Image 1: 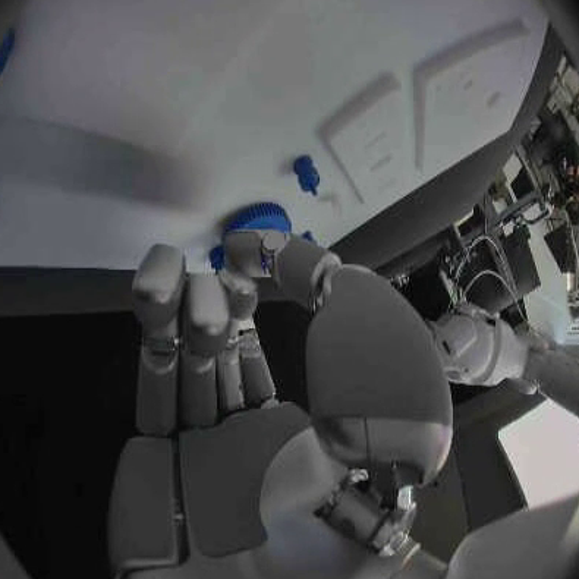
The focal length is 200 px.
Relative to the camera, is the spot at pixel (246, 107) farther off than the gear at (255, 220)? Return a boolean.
False
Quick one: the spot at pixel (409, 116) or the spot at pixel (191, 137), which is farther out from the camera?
The spot at pixel (409, 116)
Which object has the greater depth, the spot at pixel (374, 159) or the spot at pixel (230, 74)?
The spot at pixel (374, 159)
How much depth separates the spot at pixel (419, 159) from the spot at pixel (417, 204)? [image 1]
0.128 metres
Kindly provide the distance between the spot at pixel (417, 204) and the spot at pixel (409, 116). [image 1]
0.212 metres
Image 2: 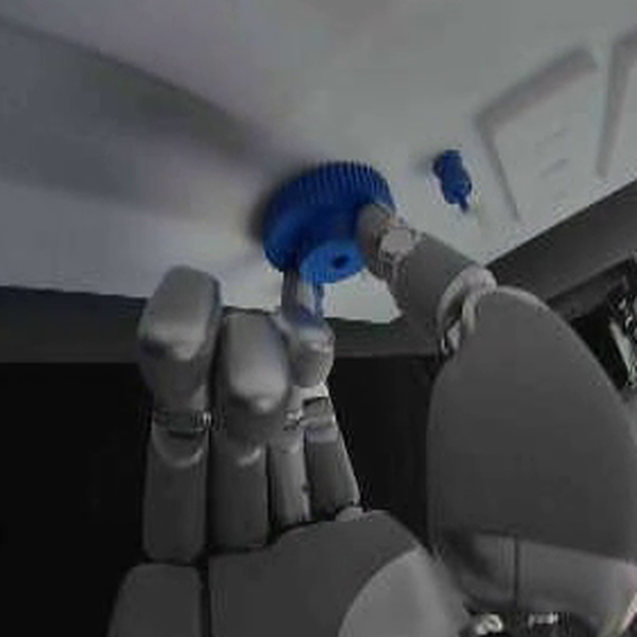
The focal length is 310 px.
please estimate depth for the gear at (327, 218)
0.121 metres
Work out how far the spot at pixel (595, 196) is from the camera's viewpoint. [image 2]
0.170 metres
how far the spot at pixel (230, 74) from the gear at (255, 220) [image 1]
0.085 metres
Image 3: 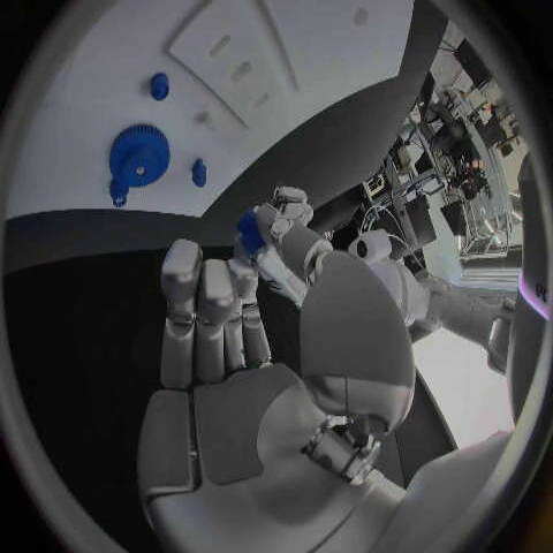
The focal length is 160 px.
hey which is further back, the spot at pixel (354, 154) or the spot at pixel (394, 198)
The spot at pixel (394, 198)
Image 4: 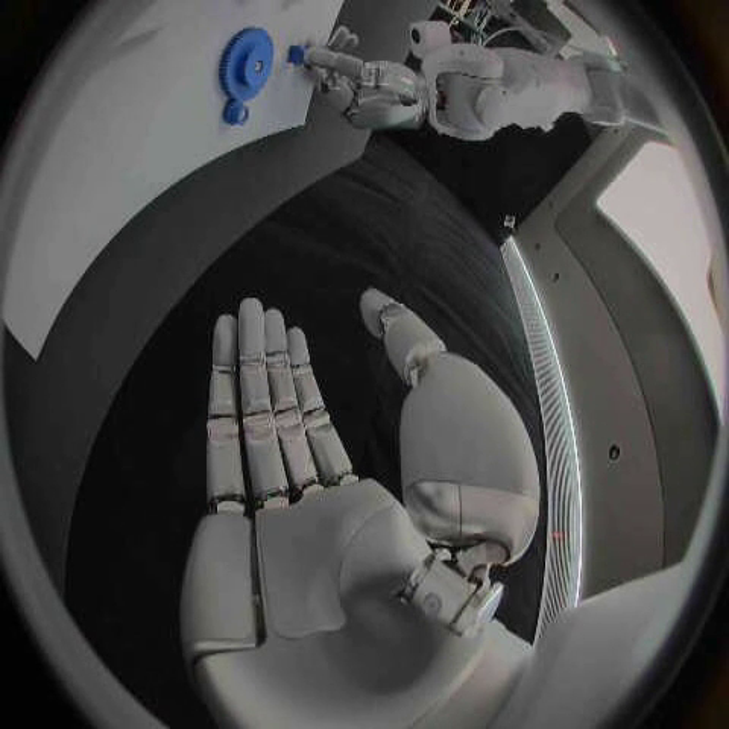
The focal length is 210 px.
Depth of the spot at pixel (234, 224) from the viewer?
0.252 metres
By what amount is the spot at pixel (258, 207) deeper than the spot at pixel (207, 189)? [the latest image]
0.127 metres
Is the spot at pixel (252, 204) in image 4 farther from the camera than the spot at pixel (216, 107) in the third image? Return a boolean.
True
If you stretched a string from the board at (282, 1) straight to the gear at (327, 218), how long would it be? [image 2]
0.072 metres
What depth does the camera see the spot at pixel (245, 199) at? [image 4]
0.243 metres
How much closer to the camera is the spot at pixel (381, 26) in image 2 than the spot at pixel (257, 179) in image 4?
0.178 metres
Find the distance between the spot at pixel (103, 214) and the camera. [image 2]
0.099 metres
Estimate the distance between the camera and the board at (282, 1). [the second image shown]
0.053 metres
